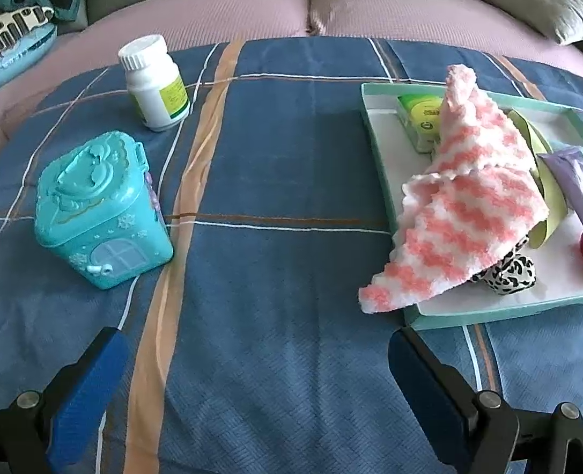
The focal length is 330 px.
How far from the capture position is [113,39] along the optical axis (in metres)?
0.565

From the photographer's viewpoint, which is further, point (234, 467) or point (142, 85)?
point (142, 85)

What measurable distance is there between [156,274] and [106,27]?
2.666 feet

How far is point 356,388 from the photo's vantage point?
0.170 metres

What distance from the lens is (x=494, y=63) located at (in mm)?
389

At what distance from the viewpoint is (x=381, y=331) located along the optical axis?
0.190m

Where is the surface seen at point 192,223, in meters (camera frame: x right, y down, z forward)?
(-0.076, -0.010, 0.247)

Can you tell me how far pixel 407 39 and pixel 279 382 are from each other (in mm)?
541

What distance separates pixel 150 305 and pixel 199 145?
0.540 feet

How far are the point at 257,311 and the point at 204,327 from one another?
0.035 meters

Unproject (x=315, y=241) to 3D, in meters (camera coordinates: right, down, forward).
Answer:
(0.017, 0.003, 0.230)

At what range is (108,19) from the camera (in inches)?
27.72

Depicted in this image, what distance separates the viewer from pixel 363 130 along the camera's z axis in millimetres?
294

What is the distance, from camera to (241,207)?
25.2 centimetres

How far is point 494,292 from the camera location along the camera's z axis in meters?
0.197

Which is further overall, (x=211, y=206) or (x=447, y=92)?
(x=211, y=206)

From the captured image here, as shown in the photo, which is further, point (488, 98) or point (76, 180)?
point (488, 98)

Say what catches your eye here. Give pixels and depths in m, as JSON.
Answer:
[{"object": "teal box", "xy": [102, 208], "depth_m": 0.162}]
